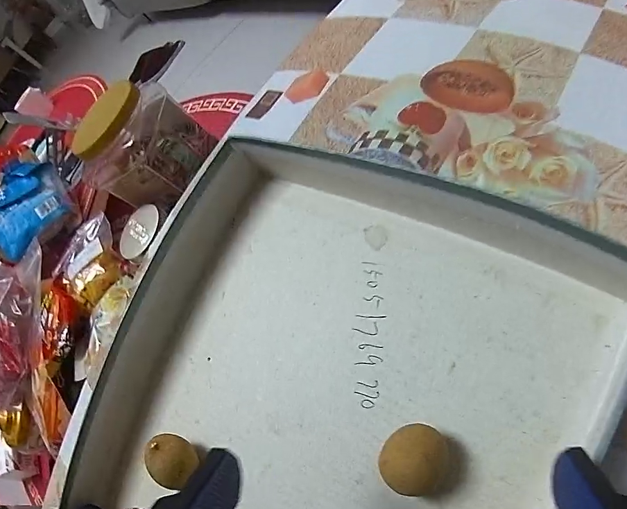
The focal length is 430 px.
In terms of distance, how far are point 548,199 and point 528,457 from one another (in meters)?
0.110

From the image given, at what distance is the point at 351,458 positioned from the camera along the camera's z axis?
0.154 m

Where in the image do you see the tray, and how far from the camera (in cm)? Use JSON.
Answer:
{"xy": [441, 191], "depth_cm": 15.8}

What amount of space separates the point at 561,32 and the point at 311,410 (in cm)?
25.3

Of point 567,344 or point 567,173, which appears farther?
point 567,173

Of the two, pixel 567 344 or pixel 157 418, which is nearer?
pixel 567 344

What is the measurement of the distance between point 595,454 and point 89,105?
1.001 m

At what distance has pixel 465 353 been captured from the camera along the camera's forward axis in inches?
5.97

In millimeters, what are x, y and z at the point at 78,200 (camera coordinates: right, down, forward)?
(-378, -101, 606)

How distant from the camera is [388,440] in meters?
0.136

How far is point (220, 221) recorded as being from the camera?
0.233m

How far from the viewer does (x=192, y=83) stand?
1.493 m

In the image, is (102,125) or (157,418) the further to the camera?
(102,125)

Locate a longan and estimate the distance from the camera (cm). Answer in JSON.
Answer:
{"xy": [415, 460], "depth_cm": 12.5}

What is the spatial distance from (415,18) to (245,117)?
13.3 cm

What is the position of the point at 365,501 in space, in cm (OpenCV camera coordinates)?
(1.8, 9.5, 14.4)

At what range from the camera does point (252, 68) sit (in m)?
1.337

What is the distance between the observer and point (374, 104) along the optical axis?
23.3 cm

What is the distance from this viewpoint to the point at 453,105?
20.9cm
